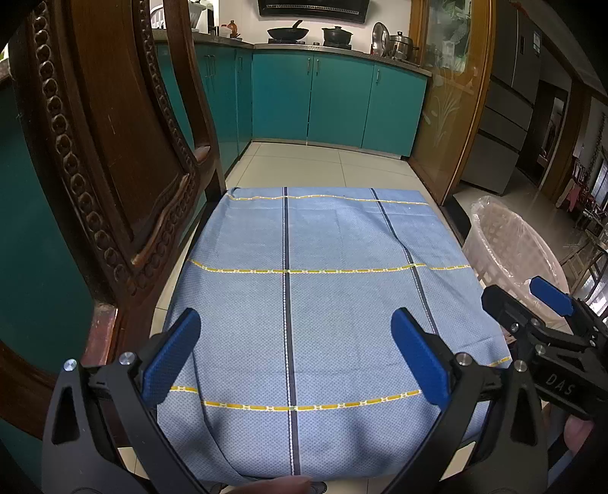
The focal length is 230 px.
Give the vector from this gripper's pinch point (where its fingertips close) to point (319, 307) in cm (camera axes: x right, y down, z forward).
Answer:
(2.7, 3.2, 11.4)

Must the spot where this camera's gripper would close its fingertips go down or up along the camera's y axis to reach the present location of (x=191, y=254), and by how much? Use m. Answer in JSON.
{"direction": "up", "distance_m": 0.024}

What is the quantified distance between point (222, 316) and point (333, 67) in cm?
165.3

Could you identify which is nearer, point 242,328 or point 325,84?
point 242,328

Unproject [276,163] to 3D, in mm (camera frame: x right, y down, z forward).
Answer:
(-112, -522, 1428)

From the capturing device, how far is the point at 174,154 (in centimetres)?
22.1

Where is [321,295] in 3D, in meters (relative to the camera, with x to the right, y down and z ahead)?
(0.030, 0.056, 0.256)

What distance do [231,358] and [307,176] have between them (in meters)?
1.243

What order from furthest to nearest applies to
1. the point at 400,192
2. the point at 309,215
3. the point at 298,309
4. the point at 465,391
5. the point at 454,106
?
the point at 454,106
the point at 400,192
the point at 309,215
the point at 298,309
the point at 465,391

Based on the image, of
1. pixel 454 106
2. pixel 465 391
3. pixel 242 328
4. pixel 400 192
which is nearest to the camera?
pixel 465 391

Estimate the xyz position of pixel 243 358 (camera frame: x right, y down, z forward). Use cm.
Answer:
(-4.8, 10.7, 19.9)

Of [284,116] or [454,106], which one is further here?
[284,116]

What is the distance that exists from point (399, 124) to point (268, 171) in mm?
1055

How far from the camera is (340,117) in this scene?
1491mm

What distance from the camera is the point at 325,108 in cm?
145.4

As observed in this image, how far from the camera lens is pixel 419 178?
1471mm

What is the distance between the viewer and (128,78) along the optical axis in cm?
12.4

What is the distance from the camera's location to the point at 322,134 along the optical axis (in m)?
1.599

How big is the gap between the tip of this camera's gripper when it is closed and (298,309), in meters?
0.117

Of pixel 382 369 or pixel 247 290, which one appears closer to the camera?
pixel 382 369

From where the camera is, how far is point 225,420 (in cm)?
15.3

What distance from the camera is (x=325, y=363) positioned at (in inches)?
7.82

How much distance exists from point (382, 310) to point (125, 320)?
24.4cm

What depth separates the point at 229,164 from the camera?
125.4 centimetres

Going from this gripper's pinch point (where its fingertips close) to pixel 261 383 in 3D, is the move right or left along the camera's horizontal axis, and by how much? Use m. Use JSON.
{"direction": "left", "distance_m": 0.029}

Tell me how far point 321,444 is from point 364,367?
8.5 centimetres

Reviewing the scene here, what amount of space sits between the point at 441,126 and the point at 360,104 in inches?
23.24
